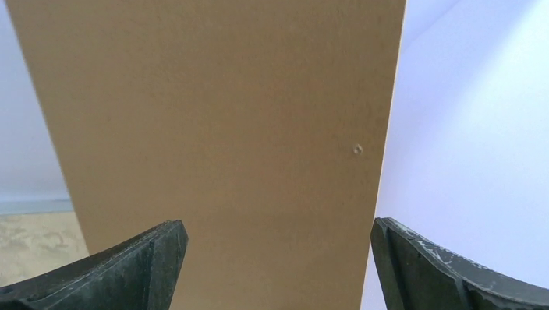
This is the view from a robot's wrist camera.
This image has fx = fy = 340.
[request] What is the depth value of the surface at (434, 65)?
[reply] about 800 millimeters
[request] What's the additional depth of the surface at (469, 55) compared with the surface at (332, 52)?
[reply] about 606 millimeters
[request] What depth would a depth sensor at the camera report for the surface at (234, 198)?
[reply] about 216 millimeters
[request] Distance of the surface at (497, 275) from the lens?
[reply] about 81 millimeters
